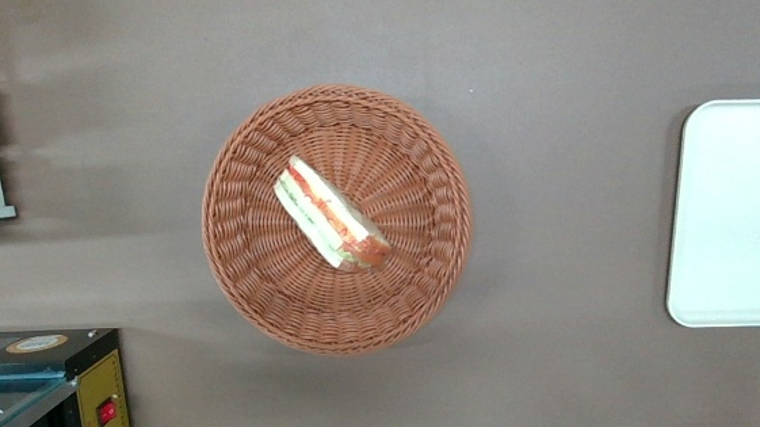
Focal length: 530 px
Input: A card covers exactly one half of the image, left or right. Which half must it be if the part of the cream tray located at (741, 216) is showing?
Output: Left
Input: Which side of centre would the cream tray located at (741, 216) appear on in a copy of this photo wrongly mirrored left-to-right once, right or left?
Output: Left
